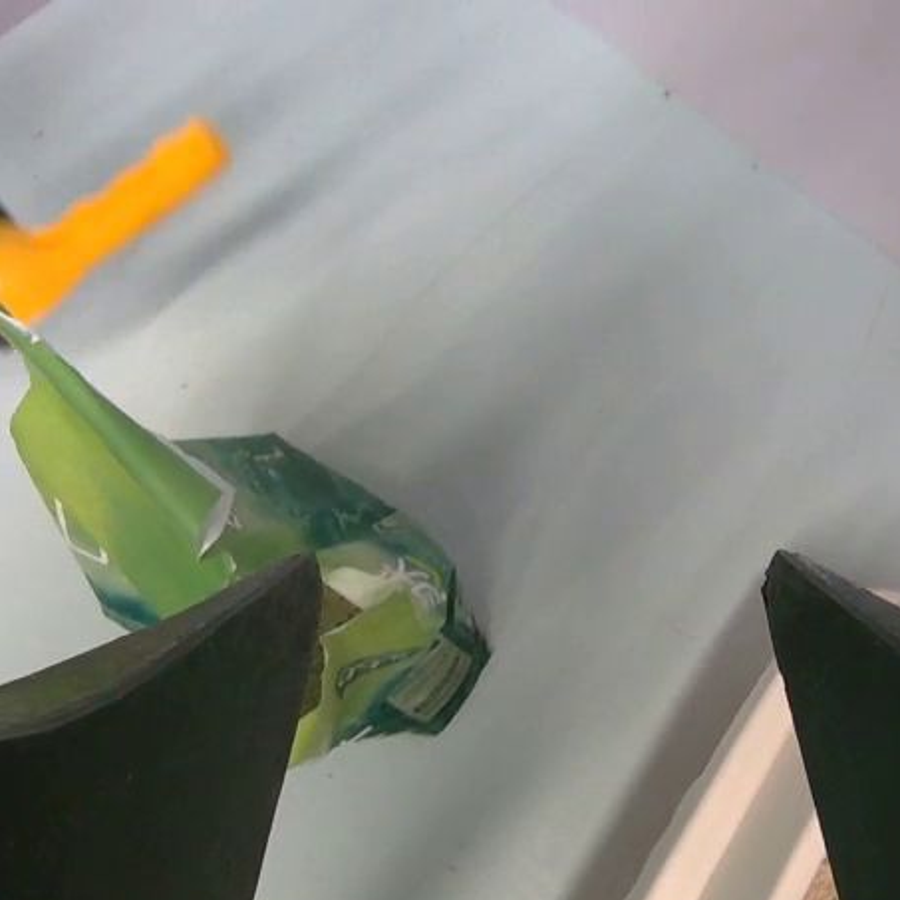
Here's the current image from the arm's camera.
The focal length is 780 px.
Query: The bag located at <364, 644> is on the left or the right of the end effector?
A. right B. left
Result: B.
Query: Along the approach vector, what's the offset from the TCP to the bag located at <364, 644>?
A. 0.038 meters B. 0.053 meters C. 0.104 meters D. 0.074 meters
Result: B.
